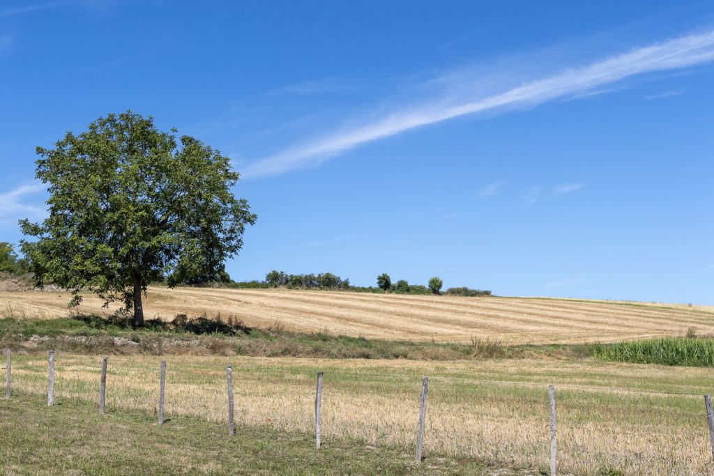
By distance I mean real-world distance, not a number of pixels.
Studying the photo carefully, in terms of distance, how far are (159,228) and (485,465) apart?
45832 mm

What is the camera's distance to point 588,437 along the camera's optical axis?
18.4 metres

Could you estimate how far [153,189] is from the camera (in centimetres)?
5684

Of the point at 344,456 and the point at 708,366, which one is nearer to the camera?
the point at 344,456

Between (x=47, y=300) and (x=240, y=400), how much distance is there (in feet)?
160

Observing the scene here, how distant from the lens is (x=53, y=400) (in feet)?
80.7

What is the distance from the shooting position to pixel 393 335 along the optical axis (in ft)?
212

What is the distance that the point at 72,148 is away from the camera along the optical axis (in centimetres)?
5756

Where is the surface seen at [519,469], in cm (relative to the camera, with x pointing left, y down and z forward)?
(-345, 493, 1526)

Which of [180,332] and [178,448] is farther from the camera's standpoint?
[180,332]

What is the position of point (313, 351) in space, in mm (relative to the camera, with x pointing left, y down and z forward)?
(3075, 8021, 50594)

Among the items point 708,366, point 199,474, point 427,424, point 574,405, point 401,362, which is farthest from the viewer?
point 708,366

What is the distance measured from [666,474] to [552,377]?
1051 inches

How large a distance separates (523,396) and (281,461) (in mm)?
14743

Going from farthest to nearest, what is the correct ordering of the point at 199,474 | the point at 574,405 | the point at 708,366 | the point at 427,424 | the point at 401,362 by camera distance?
the point at 708,366 > the point at 401,362 > the point at 574,405 > the point at 427,424 > the point at 199,474

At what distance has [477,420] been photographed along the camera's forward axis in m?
20.8

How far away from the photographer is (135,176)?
5672 centimetres

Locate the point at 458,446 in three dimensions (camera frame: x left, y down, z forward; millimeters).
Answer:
(-2415, 4962, 17062)

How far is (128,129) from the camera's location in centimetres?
5994

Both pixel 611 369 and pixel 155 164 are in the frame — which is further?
pixel 155 164

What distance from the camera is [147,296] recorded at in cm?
7375

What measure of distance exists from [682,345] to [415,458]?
4800 cm

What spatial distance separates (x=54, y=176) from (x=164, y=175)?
27.7 ft
